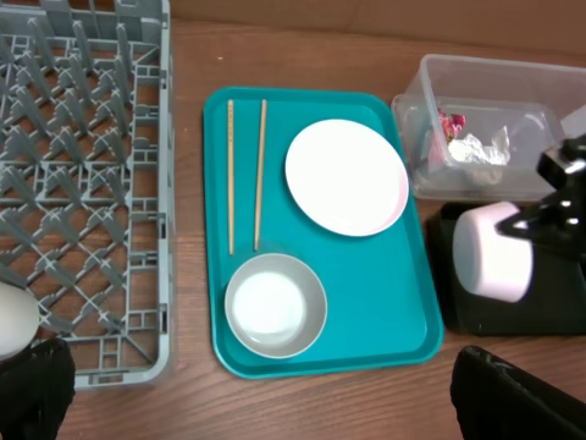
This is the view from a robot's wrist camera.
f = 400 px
Taking depth into account, point <543, 319> and point <111, 341> are 58.8 cm apart.
The distance separating point <133, 355> and point <288, 395> is roughly 18.6 cm.
The range offset of point <410, 359> beyond point <111, 341> is 7.7 cm.
Comparing point <560, 116> with point <543, 319>, the object at greater depth is point <560, 116>.
In camera coordinates, point <288, 395> has a depth of 47.1 cm.
Of point <133, 355> and point <315, 143>, the more distant from the viewpoint is point <315, 143>.
The distance separating point <560, 116> and point <410, 359> is roughly 51.4 cm.
